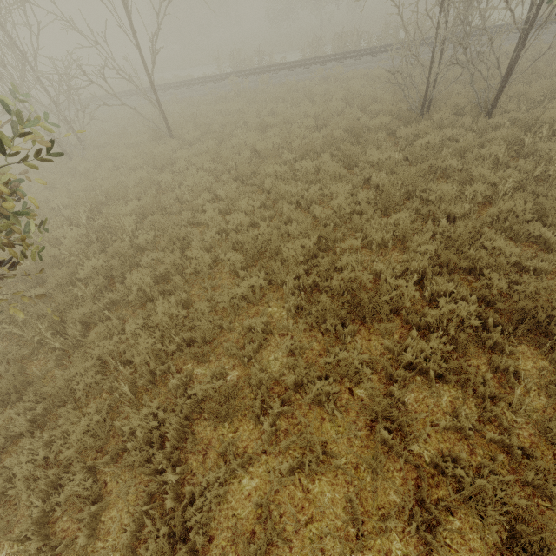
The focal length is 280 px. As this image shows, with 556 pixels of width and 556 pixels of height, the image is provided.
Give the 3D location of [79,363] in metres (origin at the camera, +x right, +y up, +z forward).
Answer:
(-3.17, -1.37, 4.45)

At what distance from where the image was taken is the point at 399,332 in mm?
4348

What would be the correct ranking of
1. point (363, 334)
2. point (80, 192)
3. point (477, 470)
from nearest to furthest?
point (477, 470) < point (363, 334) < point (80, 192)

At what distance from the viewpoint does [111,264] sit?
6352 millimetres

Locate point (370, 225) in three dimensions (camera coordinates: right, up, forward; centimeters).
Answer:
(201, 114, 605)

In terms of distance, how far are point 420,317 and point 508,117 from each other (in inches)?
329

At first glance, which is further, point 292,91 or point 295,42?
point 295,42

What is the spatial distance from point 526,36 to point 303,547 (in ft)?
37.8

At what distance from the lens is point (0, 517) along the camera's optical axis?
3.21 meters

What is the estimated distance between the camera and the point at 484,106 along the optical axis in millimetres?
8734

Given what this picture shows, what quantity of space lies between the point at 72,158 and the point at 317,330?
14.2 m

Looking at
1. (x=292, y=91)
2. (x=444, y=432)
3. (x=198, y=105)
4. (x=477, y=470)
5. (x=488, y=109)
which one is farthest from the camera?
(x=198, y=105)

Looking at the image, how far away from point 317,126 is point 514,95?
22.0 ft

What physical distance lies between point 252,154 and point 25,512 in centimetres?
1001

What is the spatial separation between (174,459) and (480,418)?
3769 millimetres

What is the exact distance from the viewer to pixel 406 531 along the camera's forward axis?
9.18ft

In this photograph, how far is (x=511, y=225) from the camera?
5.22 m

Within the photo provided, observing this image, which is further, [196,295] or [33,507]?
[196,295]

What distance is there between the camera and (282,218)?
6.89m

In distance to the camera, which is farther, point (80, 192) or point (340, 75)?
point (340, 75)

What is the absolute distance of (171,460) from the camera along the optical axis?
11.8 feet

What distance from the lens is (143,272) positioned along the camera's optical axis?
569cm
